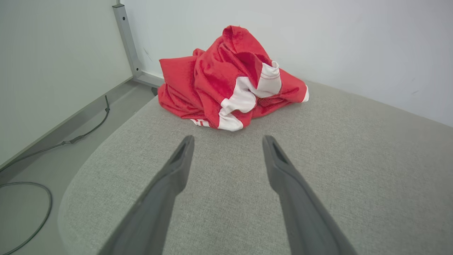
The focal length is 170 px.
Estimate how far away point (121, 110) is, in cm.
84.6
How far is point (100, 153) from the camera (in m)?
0.24
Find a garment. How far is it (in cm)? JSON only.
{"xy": [229, 78], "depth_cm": 23.3}
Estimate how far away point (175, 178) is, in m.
0.08
